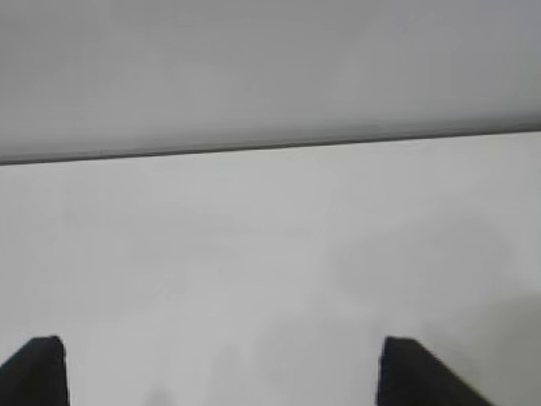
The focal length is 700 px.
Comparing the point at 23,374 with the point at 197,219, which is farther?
the point at 197,219

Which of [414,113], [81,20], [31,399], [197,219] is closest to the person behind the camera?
[31,399]

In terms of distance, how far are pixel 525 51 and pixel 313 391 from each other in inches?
7.57

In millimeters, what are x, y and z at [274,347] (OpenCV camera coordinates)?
(2, 61, 292)

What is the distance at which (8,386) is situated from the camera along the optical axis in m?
0.10

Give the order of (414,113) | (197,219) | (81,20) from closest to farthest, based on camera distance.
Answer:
(81,20) → (197,219) → (414,113)

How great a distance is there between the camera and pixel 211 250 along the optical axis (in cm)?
30.3

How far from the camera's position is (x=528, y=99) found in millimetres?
386

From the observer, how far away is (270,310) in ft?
0.98

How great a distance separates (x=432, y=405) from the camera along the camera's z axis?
9.8 centimetres

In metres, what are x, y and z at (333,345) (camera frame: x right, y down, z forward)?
(0.027, 0.062, 0.301)

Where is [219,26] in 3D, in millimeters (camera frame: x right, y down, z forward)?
(-20, -70, 277)

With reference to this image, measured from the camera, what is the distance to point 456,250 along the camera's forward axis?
0.35 meters

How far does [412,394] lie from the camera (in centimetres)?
10.6

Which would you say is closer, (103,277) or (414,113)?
(103,277)

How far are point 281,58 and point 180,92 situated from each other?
0.05m

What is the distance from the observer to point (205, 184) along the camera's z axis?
1.040 feet

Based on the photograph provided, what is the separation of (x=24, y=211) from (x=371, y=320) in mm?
157

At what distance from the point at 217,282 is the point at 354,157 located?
0.10 m

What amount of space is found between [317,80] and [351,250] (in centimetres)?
8.0

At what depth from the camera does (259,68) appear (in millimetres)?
304
